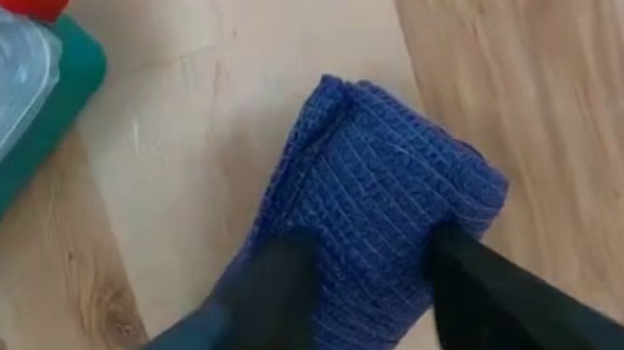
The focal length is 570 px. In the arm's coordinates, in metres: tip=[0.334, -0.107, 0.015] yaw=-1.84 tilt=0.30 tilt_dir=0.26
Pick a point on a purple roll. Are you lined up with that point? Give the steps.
Purple roll: at (366, 227)
Where the gripper would land: (379, 249)
Error right in the image ≈ -0.002 m
Error up in the image ≈ 0.005 m
Image right, in the arm's axes = (cos(yaw), sin(yaw)) = (cos(-1.84), sin(-1.84)) = (-0.266, -0.964)
Image up, in the arm's axes = (-sin(yaw), cos(yaw)) = (0.964, -0.266)
Move = error right × image right + error up × image up = -0.002 × (-0.266, -0.964) + 0.005 × (0.964, -0.266) = (0.005, 0.001) m
New position = tip + move = (0.334, -0.107) + (0.005, 0.001) = (0.339, -0.106) m
Distance to move = √(0.005² + 0.001²) = 0.005 m
Lined up (within 0.02 m)? 0.005 < 0.02, so yes
